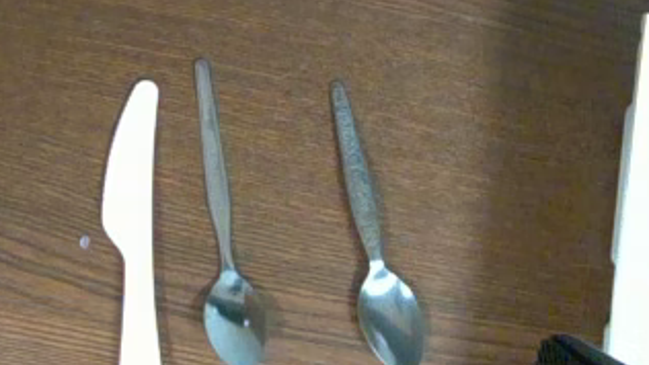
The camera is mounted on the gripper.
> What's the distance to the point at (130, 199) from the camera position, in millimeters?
approximately 295 millimeters
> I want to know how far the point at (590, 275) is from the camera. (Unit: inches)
approximately 13.1 inches
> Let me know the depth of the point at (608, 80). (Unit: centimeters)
approximately 34.9 centimeters
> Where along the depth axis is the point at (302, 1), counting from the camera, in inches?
approximately 12.8 inches
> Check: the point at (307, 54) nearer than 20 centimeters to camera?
no
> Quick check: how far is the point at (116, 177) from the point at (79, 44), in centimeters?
approximately 6.7 centimeters
